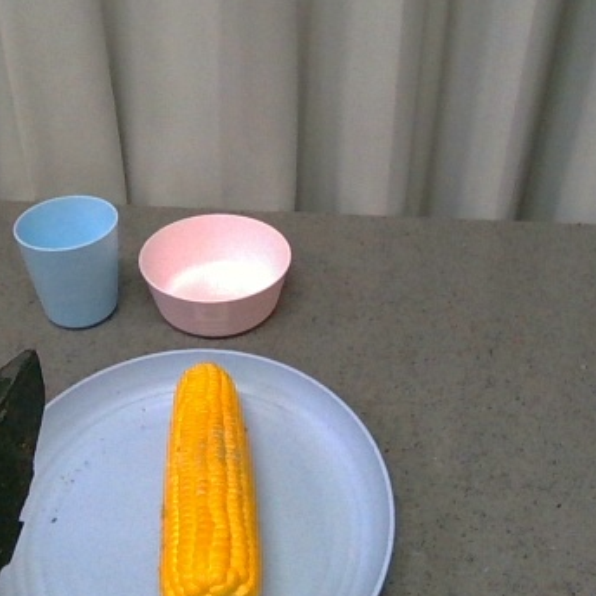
Input: Could you tell me the width of the cup near x=80, y=220?
Output: The cup near x=80, y=220: about 0.067 metres.
Input: how long the cup near x=80, y=220 in real life
Output: About 0.105 metres.
Input: Which has more distance from the camera: the cup near x=80, y=220 or the corn?
Output: The cup is more distant.
